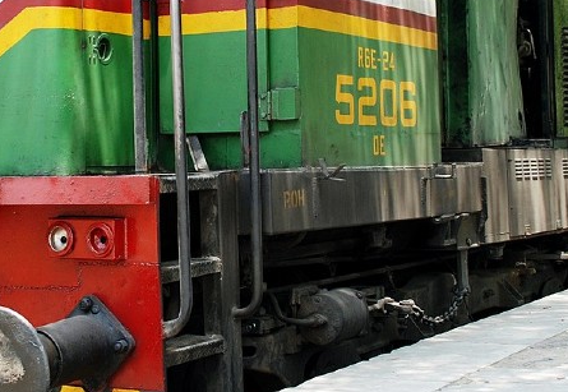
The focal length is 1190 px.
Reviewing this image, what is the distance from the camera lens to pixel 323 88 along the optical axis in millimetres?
4922

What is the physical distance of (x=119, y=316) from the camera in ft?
13.4

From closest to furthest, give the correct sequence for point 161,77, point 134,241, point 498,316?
1. point 134,241
2. point 161,77
3. point 498,316

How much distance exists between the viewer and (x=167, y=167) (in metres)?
4.88

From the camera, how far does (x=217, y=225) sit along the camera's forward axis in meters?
4.37

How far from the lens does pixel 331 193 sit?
486 centimetres

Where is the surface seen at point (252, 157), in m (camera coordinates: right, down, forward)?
(-0.12, -0.14, 4.37)

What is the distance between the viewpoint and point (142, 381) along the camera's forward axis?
4.07 meters

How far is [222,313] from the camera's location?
4418mm

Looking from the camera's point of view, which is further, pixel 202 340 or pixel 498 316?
pixel 498 316

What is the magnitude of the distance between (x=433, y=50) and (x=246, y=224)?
6.43 feet

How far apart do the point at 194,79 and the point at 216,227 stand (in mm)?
741

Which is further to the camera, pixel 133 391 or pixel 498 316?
pixel 498 316

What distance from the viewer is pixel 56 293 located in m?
4.23

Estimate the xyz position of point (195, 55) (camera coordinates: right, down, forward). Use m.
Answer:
(-0.36, -0.57, 4.78)

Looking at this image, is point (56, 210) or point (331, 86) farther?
point (331, 86)

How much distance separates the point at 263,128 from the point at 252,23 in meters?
0.55

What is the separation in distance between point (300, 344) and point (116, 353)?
124cm

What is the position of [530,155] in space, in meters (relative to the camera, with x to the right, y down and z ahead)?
(1.44, -0.25, 7.14)

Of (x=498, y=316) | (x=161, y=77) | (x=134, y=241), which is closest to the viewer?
(x=134, y=241)

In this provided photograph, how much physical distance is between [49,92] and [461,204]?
2.56 m

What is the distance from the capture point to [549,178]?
7.48m

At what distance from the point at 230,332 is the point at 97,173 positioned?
0.77m
